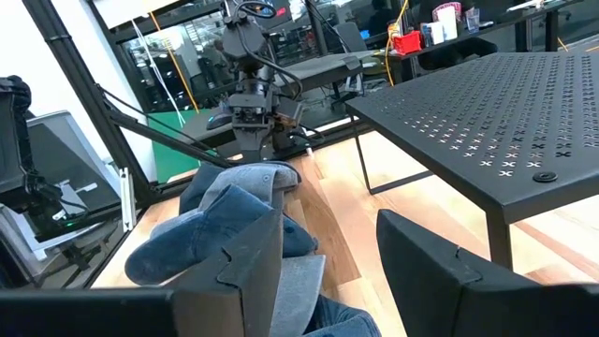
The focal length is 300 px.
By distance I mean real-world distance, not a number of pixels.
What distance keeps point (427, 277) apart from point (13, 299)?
0.239 feet

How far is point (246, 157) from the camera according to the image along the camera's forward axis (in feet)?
1.681

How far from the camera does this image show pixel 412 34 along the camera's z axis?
7.582ft

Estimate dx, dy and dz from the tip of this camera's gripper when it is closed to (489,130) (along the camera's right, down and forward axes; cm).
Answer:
(12.1, -4.6, 10.7)

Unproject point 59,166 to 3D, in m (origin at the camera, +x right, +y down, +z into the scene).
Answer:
(-1.409, -0.019, 1.716)

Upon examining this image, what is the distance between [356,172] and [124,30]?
13.263 feet

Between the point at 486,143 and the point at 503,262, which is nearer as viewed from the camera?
the point at 503,262

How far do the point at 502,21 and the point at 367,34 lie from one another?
5.153 ft

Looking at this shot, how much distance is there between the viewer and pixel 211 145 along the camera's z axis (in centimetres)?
107.9

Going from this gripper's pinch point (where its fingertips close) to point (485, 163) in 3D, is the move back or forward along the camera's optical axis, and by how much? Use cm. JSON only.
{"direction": "forward", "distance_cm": 6.8}

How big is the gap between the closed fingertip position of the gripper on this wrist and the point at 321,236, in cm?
33.0

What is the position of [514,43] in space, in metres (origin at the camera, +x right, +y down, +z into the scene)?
(2.480, -1.498, 3.570)

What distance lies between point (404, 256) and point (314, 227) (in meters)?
0.378

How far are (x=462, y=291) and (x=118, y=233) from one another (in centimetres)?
75.6

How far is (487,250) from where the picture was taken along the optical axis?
0.321 m

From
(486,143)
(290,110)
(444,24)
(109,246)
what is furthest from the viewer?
(444,24)

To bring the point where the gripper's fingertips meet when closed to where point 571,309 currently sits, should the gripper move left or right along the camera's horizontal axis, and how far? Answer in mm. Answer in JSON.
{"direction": "right", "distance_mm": 23}

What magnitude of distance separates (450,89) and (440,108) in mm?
60

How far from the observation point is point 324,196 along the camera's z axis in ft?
1.749

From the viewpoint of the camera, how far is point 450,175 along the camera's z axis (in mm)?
184

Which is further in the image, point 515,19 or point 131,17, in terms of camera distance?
point 131,17

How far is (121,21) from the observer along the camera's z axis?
3524 mm

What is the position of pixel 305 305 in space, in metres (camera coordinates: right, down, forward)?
(0.000, 0.115, 0.255)

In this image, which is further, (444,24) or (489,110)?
(444,24)

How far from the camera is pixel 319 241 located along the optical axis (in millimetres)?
420

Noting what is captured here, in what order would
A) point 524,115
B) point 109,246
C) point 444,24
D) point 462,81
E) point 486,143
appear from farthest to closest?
1. point 444,24
2. point 109,246
3. point 462,81
4. point 524,115
5. point 486,143

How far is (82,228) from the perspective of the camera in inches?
30.19
